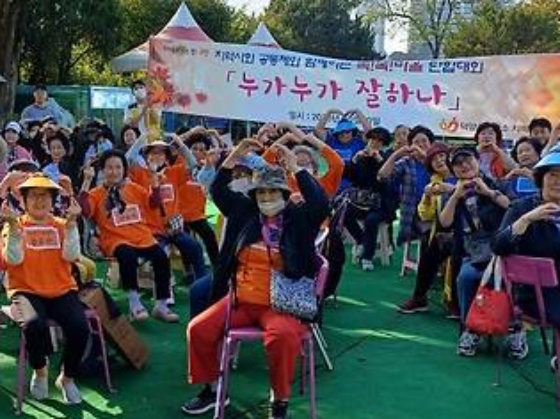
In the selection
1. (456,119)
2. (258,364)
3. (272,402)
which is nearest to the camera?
(272,402)

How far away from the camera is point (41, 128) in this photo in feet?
30.2

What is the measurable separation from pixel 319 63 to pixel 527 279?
5879 mm

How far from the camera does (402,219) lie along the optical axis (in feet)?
27.3

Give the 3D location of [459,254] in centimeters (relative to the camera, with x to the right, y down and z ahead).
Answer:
(140, 36, 683)

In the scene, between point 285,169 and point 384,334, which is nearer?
point 285,169

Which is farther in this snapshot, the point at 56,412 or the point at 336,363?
the point at 336,363

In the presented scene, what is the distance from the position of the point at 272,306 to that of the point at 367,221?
470 centimetres

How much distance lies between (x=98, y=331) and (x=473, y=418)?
2.27m

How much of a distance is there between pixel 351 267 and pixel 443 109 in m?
2.37

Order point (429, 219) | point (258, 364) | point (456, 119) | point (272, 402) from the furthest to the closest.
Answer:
point (456, 119) → point (429, 219) → point (258, 364) → point (272, 402)

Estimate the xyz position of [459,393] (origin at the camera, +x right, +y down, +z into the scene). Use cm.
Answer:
(107, 111, 526)

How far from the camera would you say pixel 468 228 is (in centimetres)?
652

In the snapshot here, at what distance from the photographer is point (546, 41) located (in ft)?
129

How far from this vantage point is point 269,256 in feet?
15.7

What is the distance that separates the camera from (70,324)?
4923 millimetres

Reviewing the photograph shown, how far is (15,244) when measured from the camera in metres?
4.94

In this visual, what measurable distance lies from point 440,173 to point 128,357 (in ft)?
10.5

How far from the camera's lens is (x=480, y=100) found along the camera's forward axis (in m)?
10.1

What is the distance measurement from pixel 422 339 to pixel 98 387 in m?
2.52

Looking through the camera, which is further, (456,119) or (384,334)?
(456,119)

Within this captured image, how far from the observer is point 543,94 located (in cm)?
975

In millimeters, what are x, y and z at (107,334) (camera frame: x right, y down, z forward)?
(-1113, 810, 5335)
